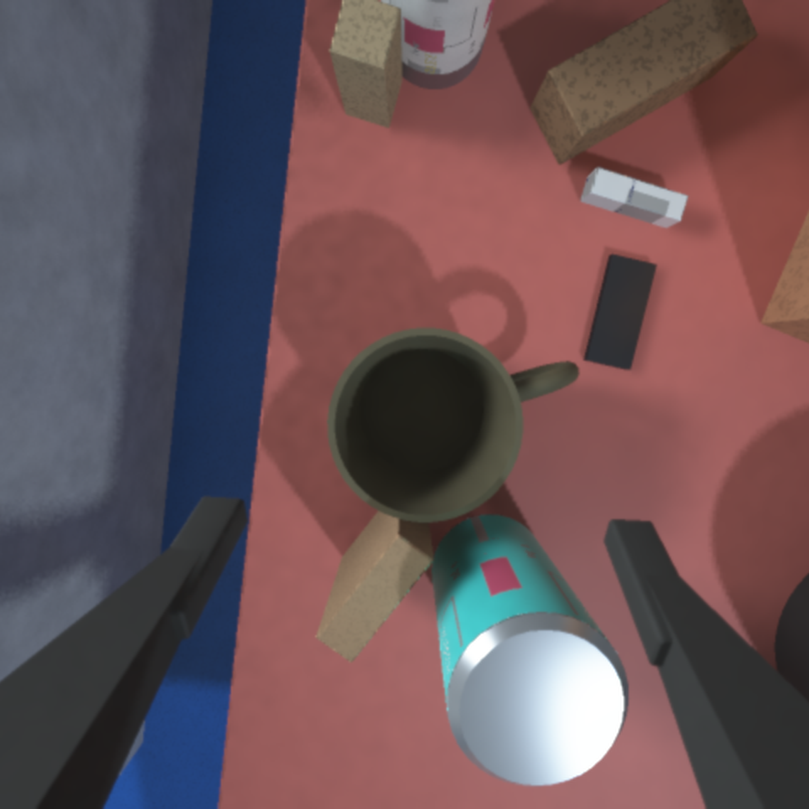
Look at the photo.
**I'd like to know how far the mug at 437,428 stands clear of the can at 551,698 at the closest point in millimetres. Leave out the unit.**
25

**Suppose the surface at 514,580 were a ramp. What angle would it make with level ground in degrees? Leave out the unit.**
90

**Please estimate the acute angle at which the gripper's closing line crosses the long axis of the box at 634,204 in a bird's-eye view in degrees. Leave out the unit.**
13

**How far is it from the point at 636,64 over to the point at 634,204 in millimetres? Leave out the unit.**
63

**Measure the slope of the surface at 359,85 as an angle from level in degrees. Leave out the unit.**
90

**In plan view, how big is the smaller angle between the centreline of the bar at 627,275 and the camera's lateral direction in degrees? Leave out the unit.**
78

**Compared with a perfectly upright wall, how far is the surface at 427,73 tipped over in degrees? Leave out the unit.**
1

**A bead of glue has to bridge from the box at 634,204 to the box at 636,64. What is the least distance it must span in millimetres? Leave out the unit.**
13

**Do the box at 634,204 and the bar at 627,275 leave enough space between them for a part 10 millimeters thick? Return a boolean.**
True

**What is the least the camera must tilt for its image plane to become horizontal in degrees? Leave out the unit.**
5

